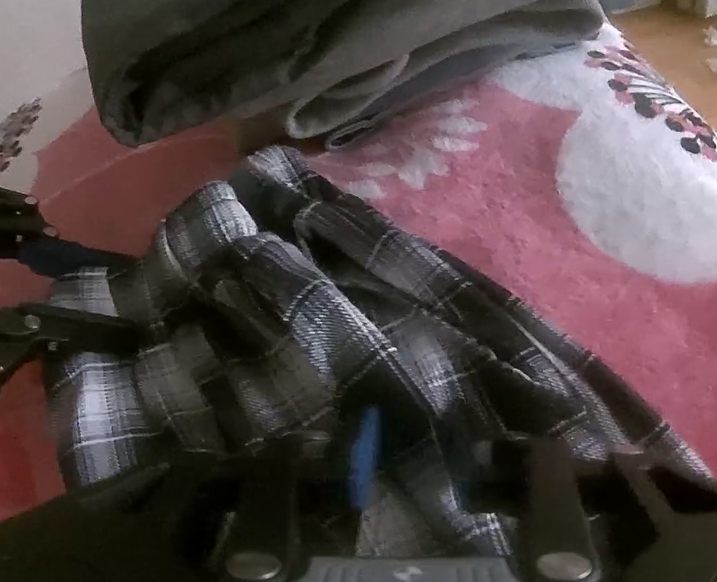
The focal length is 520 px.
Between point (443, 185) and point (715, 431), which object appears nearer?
point (715, 431)

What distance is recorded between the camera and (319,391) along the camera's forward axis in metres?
0.163

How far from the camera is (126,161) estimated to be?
0.320m

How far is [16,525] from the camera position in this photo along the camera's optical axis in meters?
0.056

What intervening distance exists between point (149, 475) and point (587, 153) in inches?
8.21

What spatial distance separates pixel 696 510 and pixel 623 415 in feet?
0.283

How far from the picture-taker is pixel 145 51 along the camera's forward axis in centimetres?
13.0

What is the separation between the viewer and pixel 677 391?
0.507 feet

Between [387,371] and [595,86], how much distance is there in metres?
0.182

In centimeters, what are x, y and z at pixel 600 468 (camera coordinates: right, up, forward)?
(3.9, -2.9, 7.6)

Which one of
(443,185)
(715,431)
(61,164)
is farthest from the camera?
(61,164)

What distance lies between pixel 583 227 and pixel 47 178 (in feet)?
1.103

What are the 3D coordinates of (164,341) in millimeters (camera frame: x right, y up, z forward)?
(-75, -19, 195)

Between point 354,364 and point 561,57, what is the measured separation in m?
0.201

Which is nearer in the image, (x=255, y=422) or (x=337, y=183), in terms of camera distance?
(x=255, y=422)

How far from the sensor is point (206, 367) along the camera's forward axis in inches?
7.18

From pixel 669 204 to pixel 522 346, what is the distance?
0.097 metres

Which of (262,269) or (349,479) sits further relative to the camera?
(262,269)

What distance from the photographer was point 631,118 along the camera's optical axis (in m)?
0.215

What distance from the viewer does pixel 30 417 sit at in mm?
235

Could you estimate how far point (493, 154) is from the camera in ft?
0.737

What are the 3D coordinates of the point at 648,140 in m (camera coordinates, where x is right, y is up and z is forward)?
(0.129, 0.069, 0.206)

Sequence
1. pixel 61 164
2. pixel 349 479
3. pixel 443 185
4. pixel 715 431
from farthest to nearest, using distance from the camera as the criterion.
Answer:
pixel 61 164, pixel 443 185, pixel 715 431, pixel 349 479
